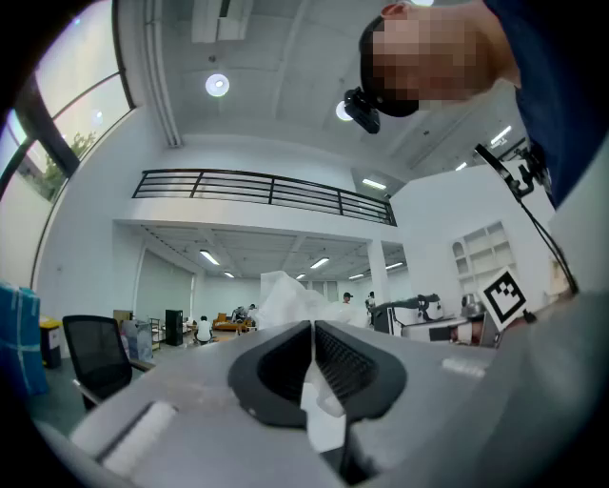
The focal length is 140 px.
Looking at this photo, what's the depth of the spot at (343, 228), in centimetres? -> About 260.2 centimetres
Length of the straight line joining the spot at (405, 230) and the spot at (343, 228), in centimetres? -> About 156.9 centimetres
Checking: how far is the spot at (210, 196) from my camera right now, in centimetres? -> About 224.3 centimetres
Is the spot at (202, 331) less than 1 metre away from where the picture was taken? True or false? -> False
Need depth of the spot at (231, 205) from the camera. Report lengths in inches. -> About 83.5 inches
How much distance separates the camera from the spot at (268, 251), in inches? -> About 147.0 inches
